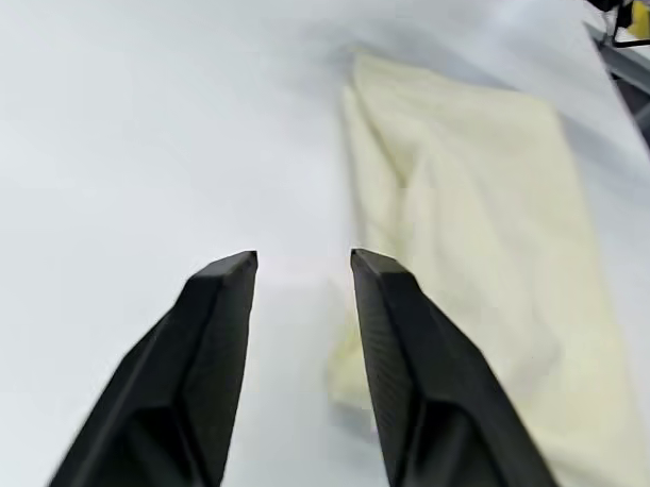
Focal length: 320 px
From the camera, how far is pixel [425, 326], in mm?
Around 61 millimetres
Guess how far pixel [217, 271] is from the lens. I need it in mm.
Around 76 millimetres
How far away does pixel [518, 426] sit from the point where this was shot, in mm?
Around 53 millimetres
